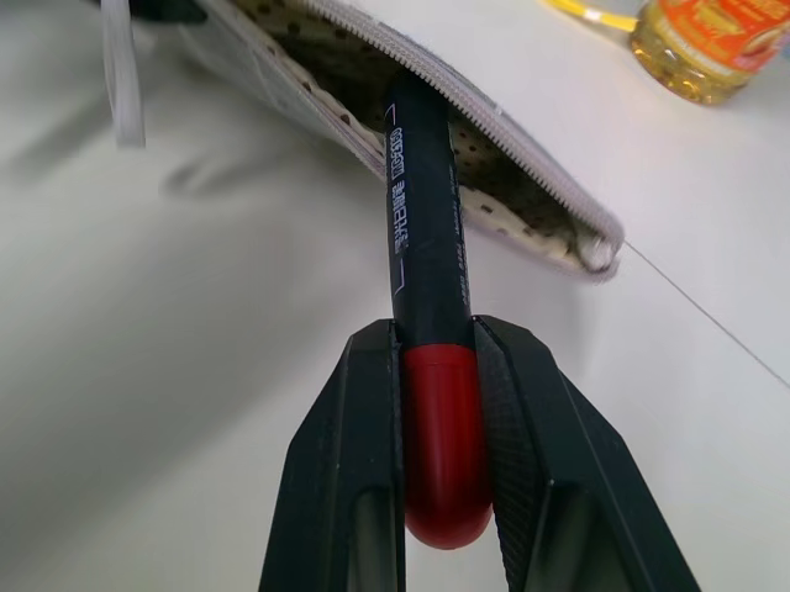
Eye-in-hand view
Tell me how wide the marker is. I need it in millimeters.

I'd put it at 15 millimetres.

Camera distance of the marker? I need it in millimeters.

Roughly 76 millimetres from the viewpoint.

